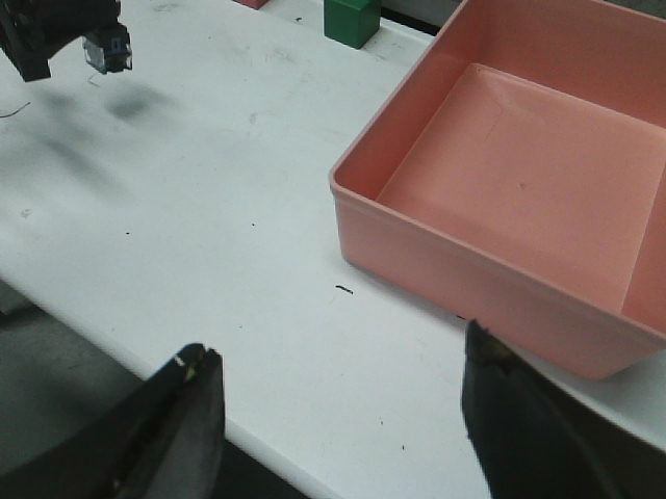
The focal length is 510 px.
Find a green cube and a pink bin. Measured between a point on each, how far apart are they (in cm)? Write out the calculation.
Green cube: at (350, 20), depth ≈ 56.5 cm
Pink bin: at (501, 189), depth ≈ 47.2 cm
Gap in the image plane ≈ 23.7 cm
Depth gap = 56.5 - 47.2 = 9.3 cm
Total distance = √(gap in the image plane² + depth gap²) = √(23.7² + 9.3²) = 25.5 cm
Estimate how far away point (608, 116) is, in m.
0.528
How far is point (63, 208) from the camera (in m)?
0.457
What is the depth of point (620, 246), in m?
0.440
